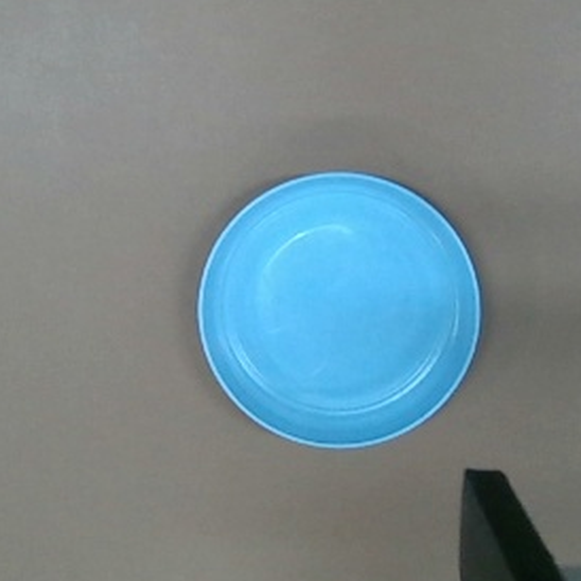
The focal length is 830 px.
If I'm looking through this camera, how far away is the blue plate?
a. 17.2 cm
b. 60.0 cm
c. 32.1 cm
b. 60.0 cm
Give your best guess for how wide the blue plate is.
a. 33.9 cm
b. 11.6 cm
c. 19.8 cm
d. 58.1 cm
c. 19.8 cm
